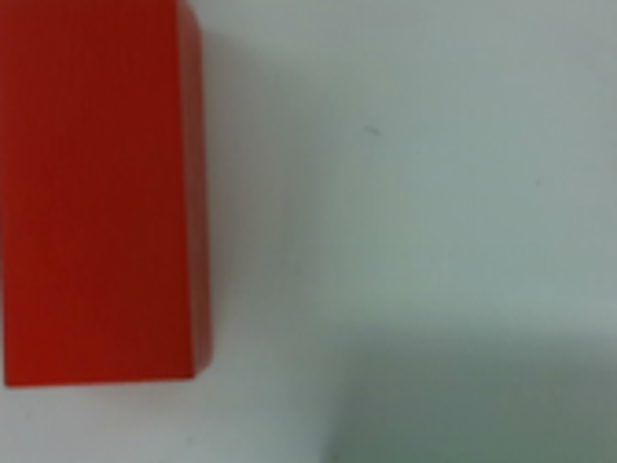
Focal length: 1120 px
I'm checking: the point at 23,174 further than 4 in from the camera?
yes
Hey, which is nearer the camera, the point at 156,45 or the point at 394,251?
the point at 156,45
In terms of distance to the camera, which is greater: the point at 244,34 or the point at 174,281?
the point at 244,34
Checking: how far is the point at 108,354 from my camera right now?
6.6 in
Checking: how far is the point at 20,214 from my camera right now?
6.6 in
